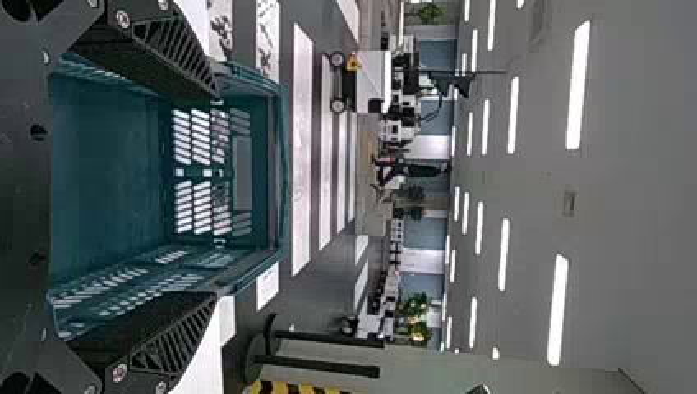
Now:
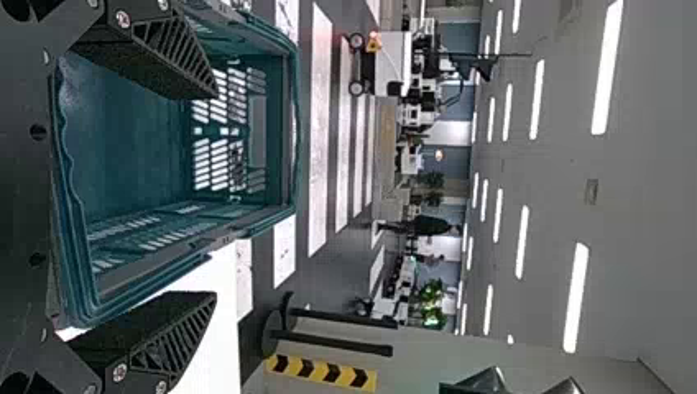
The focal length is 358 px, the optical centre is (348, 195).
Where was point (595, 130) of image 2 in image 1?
[570, 145]
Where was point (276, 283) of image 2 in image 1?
[260, 305]
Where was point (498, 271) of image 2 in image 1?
[481, 283]
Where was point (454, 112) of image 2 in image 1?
[434, 126]
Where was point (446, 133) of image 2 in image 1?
[426, 147]
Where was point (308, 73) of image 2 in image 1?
[289, 92]
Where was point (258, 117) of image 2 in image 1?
[243, 158]
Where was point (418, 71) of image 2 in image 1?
[398, 87]
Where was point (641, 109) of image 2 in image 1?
[611, 125]
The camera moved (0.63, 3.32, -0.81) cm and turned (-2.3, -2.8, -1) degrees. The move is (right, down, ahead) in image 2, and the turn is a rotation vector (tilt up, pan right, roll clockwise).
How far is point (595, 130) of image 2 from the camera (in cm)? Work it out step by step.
Match in image 1: (570, 145)
Lens distortion: small
Corrected for the turn = (570, 145) rotated by (2.3, 2.8, 1) degrees = (598, 133)
Parallax in x = 598 - 595 = 3 px, too small to triangulate
Estimated depth ≈ 358.3 cm
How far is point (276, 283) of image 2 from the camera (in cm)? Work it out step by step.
Match in image 1: (260, 305)
Lens distortion: small
Corrected for the turn = (260, 305) rotated by (2.3, 2.8, 1) degrees = (277, 287)
Parallax in y = 287 - 283 = 4 px, too small to triangulate
Estimated depth ≈ 264.1 cm
